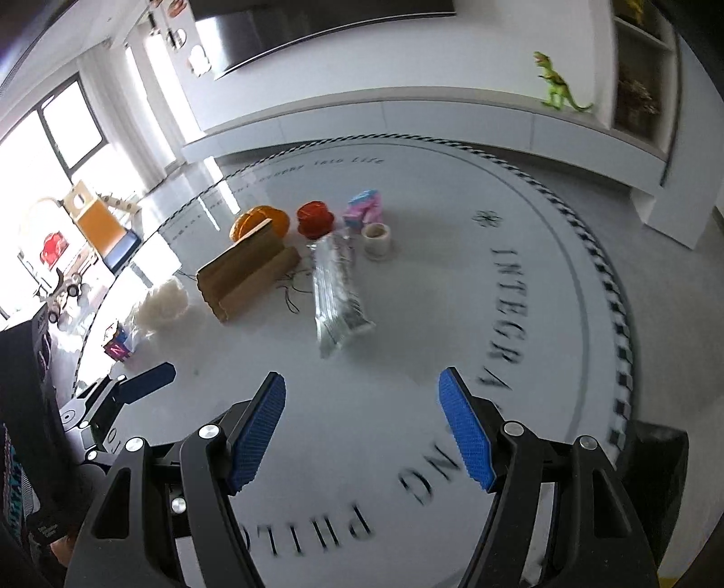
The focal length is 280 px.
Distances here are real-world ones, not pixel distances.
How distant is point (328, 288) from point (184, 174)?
3.34m

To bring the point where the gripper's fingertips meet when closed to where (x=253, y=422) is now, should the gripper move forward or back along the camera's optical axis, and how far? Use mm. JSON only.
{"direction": "back", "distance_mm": 49}

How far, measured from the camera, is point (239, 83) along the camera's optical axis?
1344mm

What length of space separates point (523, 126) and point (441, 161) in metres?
0.80

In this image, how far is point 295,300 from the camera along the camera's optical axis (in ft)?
0.82

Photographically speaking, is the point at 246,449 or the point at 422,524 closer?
the point at 246,449

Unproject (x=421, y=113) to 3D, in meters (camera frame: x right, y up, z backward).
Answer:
(0.243, 0.796, -0.933)

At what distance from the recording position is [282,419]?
0.18 metres

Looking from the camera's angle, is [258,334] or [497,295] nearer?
[497,295]

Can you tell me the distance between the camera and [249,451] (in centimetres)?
7.3

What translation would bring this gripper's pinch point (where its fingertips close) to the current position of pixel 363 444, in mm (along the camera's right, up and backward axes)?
(-1, -53, -33)

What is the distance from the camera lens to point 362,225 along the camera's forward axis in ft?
0.92

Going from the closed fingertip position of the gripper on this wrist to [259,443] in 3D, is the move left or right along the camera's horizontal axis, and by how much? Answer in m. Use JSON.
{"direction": "left", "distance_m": 0.036}

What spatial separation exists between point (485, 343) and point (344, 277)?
0.12 meters

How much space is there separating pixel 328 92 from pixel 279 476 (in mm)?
1744

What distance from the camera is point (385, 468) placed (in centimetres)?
15.0

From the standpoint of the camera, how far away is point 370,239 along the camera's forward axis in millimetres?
242

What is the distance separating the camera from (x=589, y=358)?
0.16 metres

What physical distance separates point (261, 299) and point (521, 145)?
1.13 meters

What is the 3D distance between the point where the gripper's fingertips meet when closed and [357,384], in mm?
64

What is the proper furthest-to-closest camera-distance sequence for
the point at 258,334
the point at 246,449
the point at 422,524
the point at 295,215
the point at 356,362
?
the point at 295,215 → the point at 258,334 → the point at 356,362 → the point at 422,524 → the point at 246,449

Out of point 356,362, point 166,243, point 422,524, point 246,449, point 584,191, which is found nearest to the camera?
point 246,449

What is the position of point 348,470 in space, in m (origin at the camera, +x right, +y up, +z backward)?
(-0.009, -0.104, -0.154)

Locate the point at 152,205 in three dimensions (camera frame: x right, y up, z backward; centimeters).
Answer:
(-217.1, 103.7, -212.7)

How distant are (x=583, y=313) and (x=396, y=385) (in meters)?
0.17

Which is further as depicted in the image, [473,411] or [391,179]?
[391,179]

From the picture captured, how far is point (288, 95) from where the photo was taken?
133.9 centimetres
